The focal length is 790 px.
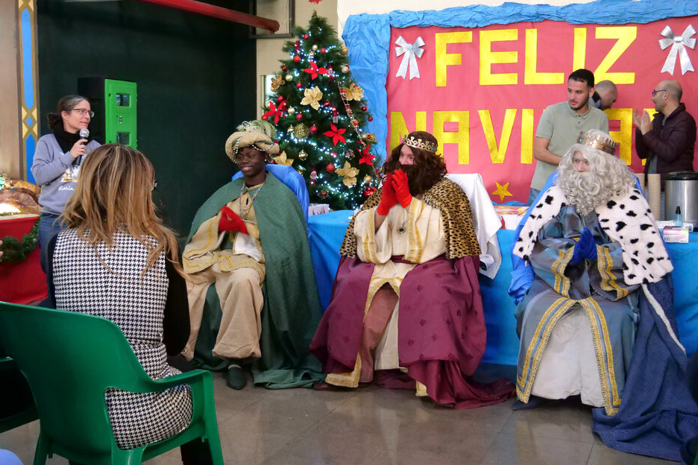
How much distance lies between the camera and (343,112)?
688 centimetres

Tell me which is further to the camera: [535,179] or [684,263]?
[535,179]

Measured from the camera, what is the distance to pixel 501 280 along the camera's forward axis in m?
4.69

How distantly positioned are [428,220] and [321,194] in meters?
2.41

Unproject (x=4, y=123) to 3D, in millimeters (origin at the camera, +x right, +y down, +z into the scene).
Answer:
(-3440, -1089, 7747)

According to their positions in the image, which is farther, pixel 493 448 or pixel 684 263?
pixel 684 263

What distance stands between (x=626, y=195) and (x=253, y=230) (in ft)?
6.98

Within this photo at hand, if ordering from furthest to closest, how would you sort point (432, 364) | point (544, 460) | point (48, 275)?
1. point (432, 364)
2. point (544, 460)
3. point (48, 275)

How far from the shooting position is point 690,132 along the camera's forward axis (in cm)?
572

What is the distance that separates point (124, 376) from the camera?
7.11 ft

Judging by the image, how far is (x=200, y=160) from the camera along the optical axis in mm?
11448

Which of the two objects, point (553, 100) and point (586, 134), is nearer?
point (586, 134)

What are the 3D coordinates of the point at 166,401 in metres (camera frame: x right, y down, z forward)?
(-0.54, 0.50, 2.34)

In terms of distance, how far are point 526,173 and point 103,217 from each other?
203 inches

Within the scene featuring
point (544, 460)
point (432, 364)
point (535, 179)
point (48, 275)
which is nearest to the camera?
point (48, 275)

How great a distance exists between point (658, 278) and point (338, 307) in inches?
64.8

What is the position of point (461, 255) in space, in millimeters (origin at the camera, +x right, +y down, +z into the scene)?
(607, 127, 4267)

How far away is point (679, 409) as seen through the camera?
11.8 feet

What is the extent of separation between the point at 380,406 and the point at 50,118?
2.58 meters

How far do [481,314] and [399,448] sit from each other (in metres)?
1.05

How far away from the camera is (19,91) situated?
7.78m

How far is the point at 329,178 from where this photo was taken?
669 cm

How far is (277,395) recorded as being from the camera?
4236mm
